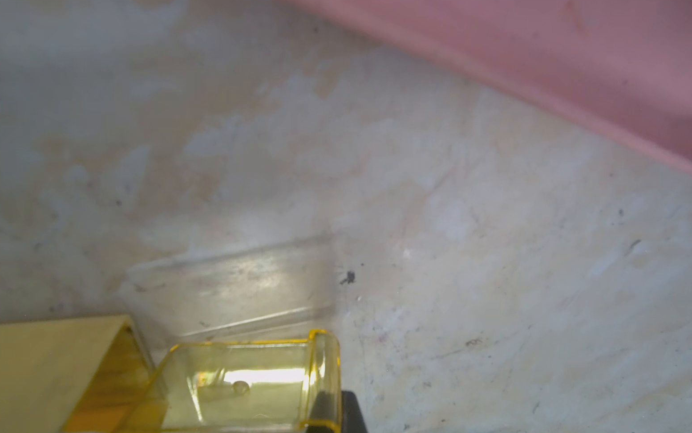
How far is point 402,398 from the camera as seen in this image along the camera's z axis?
14.3 cm

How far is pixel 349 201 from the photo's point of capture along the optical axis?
0.287ft

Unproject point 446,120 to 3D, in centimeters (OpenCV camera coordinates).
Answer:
(2.6, -2.3, 8.0)

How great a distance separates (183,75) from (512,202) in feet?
0.320

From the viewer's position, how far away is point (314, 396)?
0.083m

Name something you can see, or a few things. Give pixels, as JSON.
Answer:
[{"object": "yellow housing", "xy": [7, 384]}, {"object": "clear yellow tray", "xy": [239, 388]}]

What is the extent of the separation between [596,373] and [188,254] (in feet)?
0.675

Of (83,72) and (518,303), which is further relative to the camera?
(518,303)

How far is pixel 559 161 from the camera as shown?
0.092 m

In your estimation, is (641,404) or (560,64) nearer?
(560,64)

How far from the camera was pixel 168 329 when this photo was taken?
0.325ft

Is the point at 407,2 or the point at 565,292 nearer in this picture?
the point at 407,2

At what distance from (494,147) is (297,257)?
2.58 inches

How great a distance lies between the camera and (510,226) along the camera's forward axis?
4.02 inches

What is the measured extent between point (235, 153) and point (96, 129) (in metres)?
0.031

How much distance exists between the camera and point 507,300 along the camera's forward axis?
0.121 m

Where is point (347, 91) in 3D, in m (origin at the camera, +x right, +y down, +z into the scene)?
(0.000, -0.028, 0.073)

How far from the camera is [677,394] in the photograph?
19.1cm
